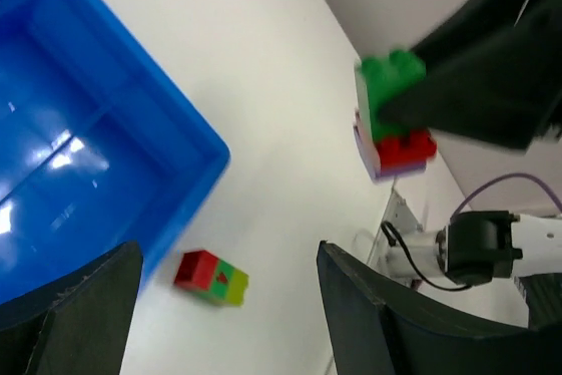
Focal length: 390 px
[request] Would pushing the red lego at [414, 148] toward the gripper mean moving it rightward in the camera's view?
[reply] no
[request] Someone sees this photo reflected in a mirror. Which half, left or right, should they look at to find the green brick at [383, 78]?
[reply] left
